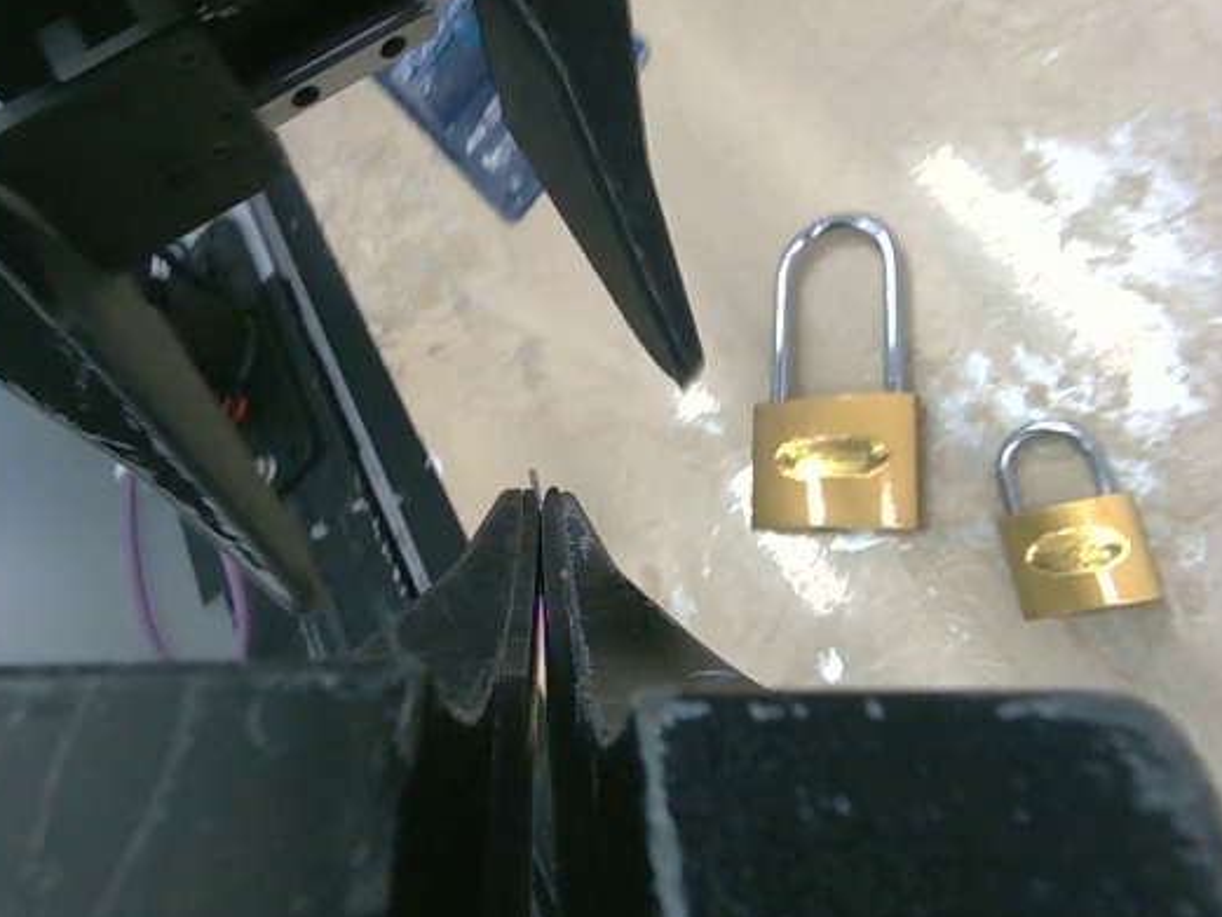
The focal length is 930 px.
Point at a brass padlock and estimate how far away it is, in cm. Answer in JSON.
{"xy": [831, 456], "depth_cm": 30.7}
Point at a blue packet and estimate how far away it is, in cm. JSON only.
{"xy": [442, 80], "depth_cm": 48.0}
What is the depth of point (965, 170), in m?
0.319
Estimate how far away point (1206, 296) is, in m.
0.268
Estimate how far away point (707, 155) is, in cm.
38.4
